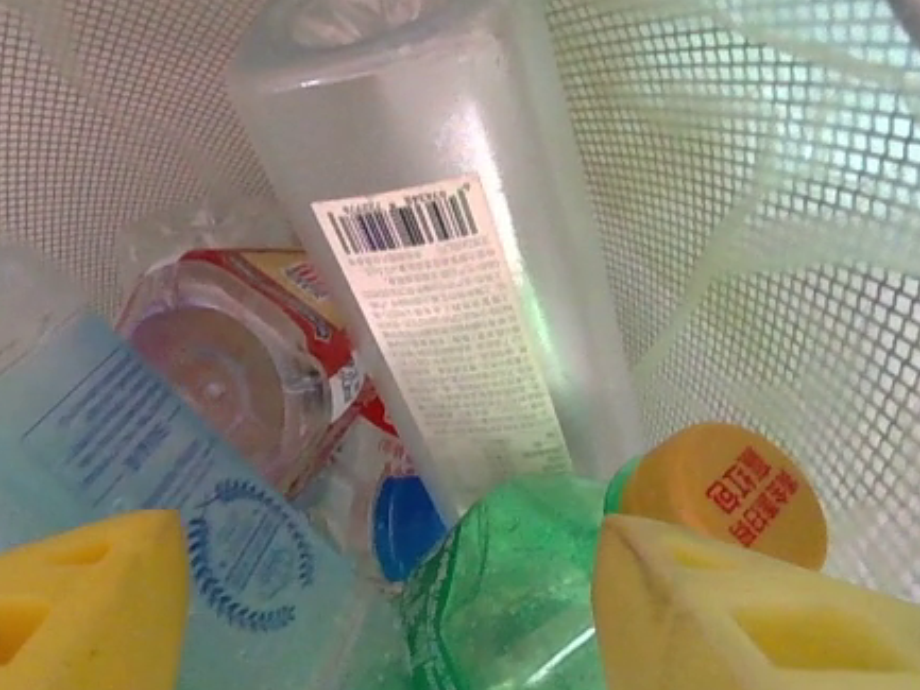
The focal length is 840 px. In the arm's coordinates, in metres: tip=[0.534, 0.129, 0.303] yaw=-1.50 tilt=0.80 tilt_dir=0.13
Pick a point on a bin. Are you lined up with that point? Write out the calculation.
Bin: pixel (897, 64)
Where the gripper would land if lowered straight down: (423, 546)
Offset right in the image ≈ 0.071 m
Offset up in the image ≈ 0.066 m
Image right, in the arm's axes = (cos(yaw), sin(yaw)) = (cos(-1.50), sin(-1.50)) = (0.071, -0.997)
Image up, in the arm's axes = (-sin(yaw), cos(yaw)) = (0.997, 0.071)
Move = offset right · image right + offset up · image up = 0.071 · (0.071, -0.997) + 0.066 · (0.997, 0.071) = (0.071, -0.066) m
New position = tip + move = (0.534, 0.129) + (0.071, -0.066) = (0.605, 0.063) m
Length of the move = √(0.071² + (-0.066)²) = 0.097 m
Lined up (within 0.02 m)? 0.097 ≥ 0.02, so no
